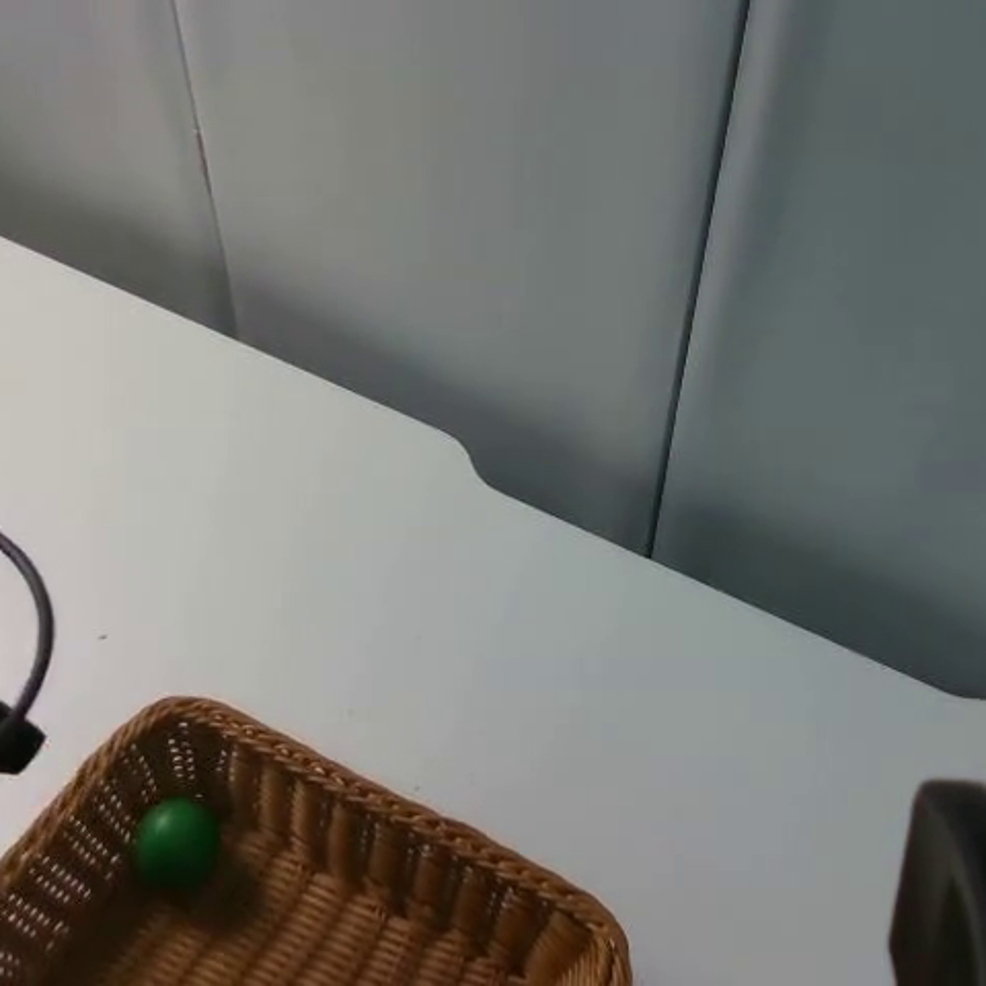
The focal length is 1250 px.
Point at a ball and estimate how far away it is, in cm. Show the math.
Pixel: (175, 853)
Edges: (176, 800), (176, 888)
Apparent size = 888 − 800 = 88 px
Real size ≈ 4.6 cm
Depth = focal length × real size / apparent size = 1250 × 4.6 / 88 = 65.3 cm
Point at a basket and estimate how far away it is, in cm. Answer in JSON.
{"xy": [344, 884], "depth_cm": 67.6}
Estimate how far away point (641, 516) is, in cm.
93.4
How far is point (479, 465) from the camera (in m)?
1.01
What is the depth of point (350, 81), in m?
0.80
